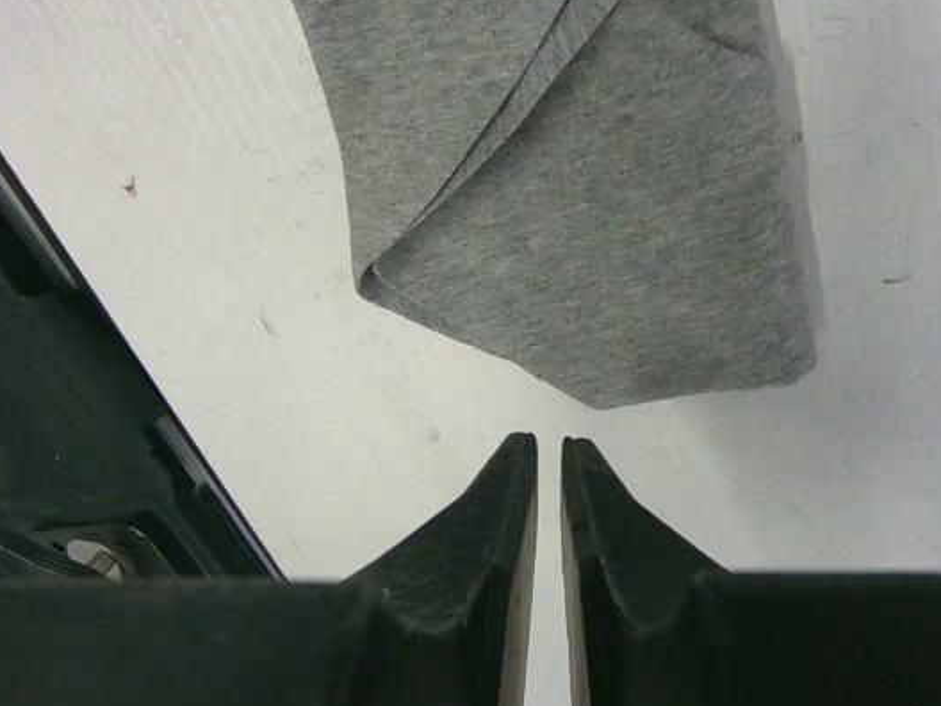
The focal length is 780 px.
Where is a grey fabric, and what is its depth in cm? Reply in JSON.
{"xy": [542, 65], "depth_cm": 15.0}
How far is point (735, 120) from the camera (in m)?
0.148
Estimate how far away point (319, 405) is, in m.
0.234
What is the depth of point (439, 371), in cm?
21.4
